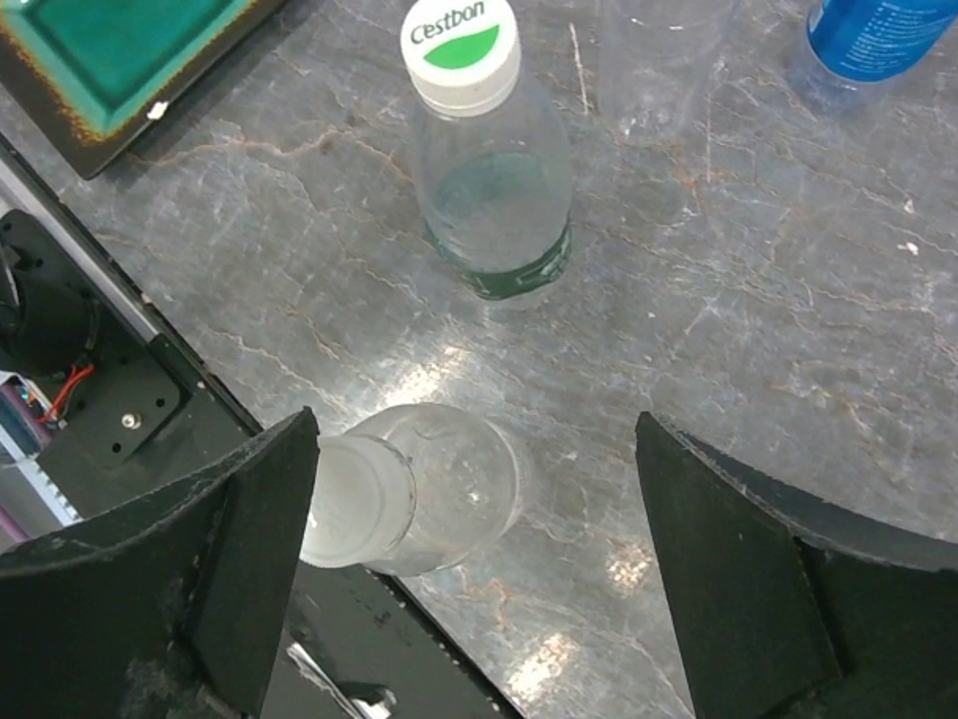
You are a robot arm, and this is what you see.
Reading this photo right to left, which comes first, the very short bottle at column 489, row 139 or the blue-labelled bottle at column 884, row 13? Answer in JSON. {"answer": "the blue-labelled bottle"}
Suppose someone mistakenly exchanged the positions of the very short bottle at column 489, row 139 and the blue-labelled bottle at column 884, row 13. Would the blue-labelled bottle at column 884, row 13 end up on the left or right of the very short bottle at column 489, row 139 from this camera's view? Answer in JSON. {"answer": "left"}
Assuming they are the same real size, which would fill less of this camera's frame, the blue-labelled bottle at column 884, row 13 or the very short bottle at column 489, row 139? Answer in JSON. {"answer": "the blue-labelled bottle"}
Moving straight at a fixed speed, which of the very short bottle at column 489, row 139 or the blue-labelled bottle at column 884, row 13 would take the camera more seconds to touch? Answer in JSON. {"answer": "the blue-labelled bottle"}
